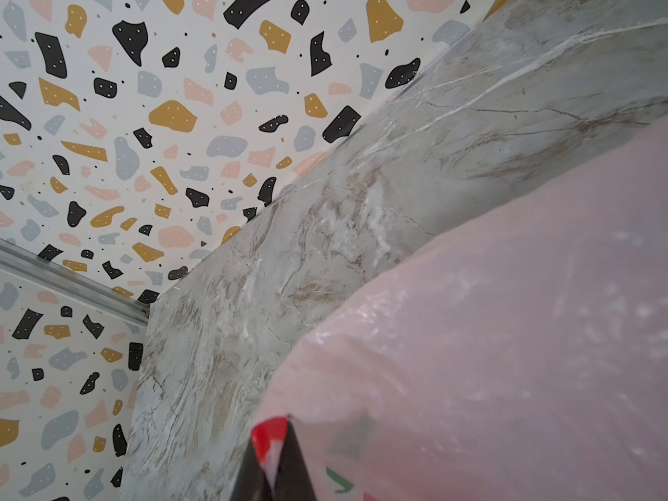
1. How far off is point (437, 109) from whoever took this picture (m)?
0.40m
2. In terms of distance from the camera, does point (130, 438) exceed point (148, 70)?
yep
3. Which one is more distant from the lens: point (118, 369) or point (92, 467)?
point (118, 369)
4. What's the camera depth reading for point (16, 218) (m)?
0.43m
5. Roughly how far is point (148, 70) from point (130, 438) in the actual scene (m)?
0.49m
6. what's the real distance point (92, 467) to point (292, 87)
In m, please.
0.61m
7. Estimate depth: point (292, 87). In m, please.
0.45m
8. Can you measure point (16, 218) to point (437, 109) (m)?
0.62m
